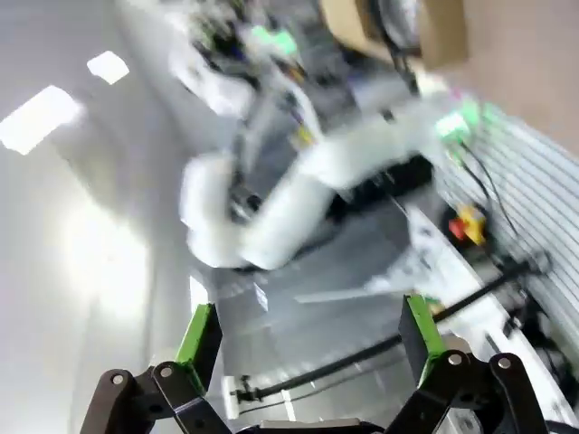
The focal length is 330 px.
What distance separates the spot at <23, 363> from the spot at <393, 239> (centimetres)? The actual distance between the spot at <23, 363> and the spot at <393, 239> is close to 345.8 cm.
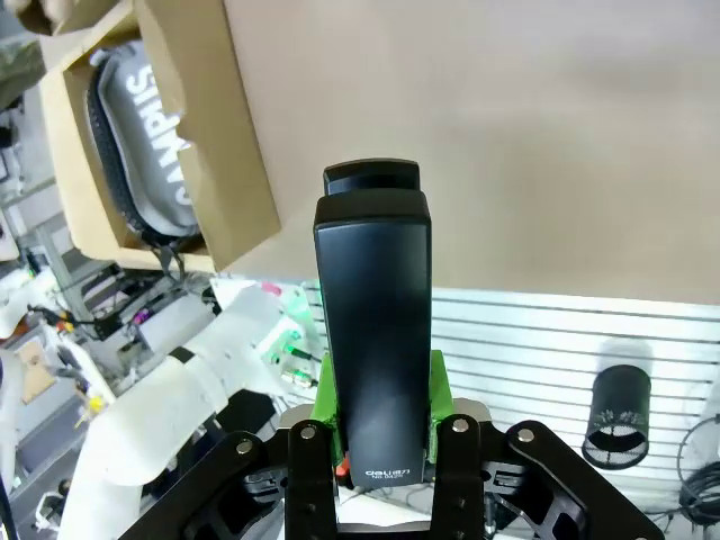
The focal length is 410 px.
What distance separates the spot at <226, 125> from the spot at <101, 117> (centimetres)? The actual distance between the spot at <226, 125> and the spot at <101, 117> is close to 16.4 cm.
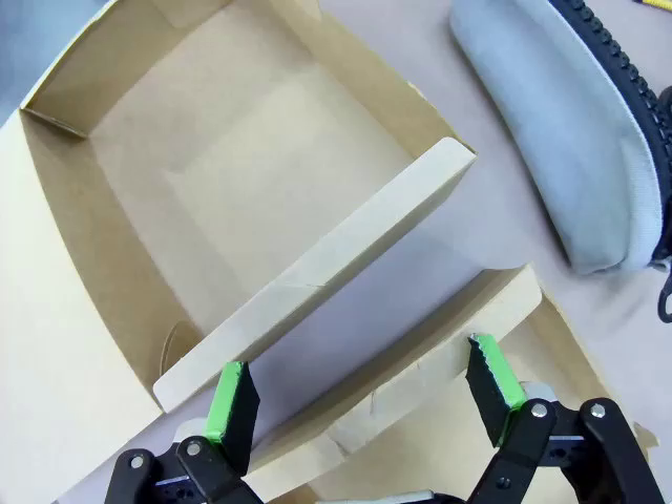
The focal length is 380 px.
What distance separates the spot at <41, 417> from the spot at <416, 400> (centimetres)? The actual distance between the spot at <41, 417> and the spot at <416, 400> is close to 21.7 cm.
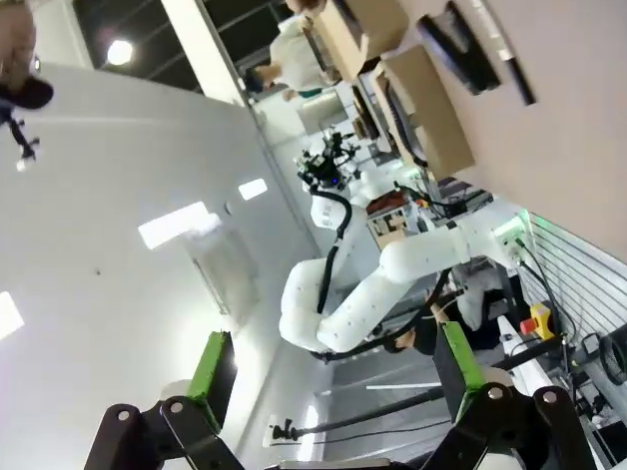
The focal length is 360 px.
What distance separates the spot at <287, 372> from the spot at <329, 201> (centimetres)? The actual distance between the spot at <287, 372> and the spot at <329, 201> is close to 273.0 cm.
